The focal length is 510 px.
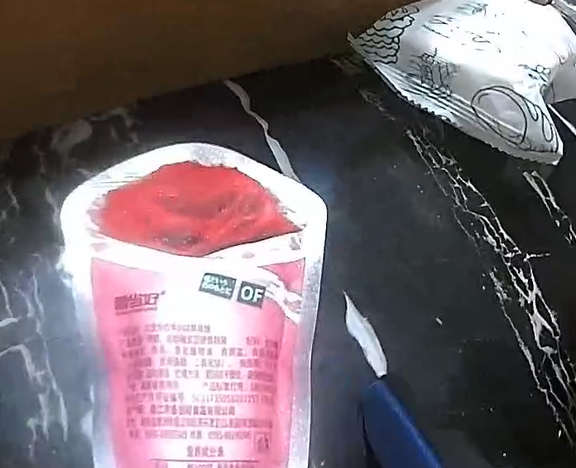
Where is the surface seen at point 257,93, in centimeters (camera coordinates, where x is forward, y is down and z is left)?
(18.0, -5.1, 1.0)

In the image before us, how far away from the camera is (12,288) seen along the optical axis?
0.120 metres

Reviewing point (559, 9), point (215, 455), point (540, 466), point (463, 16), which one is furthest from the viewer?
point (559, 9)

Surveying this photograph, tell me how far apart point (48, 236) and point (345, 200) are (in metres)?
0.090

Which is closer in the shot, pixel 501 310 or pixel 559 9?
pixel 501 310

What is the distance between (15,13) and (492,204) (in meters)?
0.164

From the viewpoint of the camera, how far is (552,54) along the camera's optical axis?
6.20 inches

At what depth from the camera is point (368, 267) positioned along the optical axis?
0.147 metres

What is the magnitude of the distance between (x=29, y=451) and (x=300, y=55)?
0.163 metres

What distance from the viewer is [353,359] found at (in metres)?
0.130

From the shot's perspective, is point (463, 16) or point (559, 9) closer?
point (463, 16)

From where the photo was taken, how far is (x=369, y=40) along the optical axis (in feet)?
0.600

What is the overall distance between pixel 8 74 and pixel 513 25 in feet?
0.581

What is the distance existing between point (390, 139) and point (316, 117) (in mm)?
28

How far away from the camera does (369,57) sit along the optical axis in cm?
18.4

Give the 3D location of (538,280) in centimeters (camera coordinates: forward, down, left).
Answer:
(15.8, 1.5, -8.6)

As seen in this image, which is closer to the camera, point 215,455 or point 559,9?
point 215,455

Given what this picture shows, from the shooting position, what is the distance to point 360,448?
0.384 feet

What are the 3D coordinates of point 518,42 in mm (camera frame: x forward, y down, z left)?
(160, -66, -86)

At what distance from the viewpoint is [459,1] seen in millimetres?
184

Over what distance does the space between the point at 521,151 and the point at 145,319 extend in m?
0.133

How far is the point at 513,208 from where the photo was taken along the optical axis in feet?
0.572

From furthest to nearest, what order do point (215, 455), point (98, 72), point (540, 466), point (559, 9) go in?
point (559, 9)
point (98, 72)
point (540, 466)
point (215, 455)
